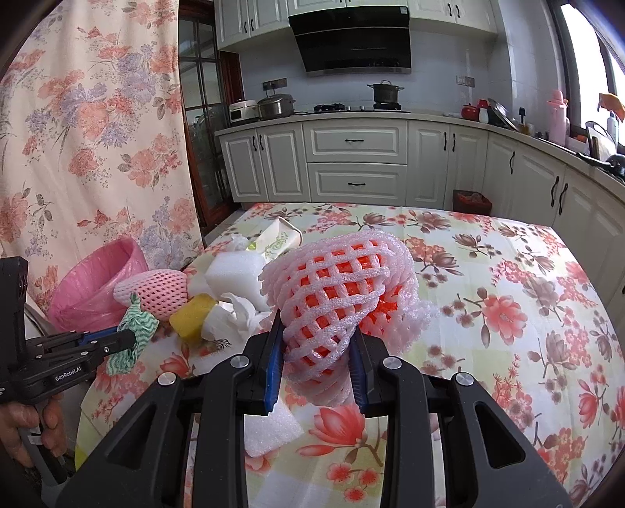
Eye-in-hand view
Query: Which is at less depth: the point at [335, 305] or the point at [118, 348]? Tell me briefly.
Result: That's the point at [335, 305].
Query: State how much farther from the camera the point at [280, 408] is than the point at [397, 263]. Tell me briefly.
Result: My estimate is 67 mm.
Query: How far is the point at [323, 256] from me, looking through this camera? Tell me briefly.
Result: Approximately 105 mm.
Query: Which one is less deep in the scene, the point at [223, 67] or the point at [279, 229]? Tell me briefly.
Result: The point at [279, 229] sits closer.
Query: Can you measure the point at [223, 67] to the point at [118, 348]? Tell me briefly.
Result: Roughly 2598 mm in a straight line.
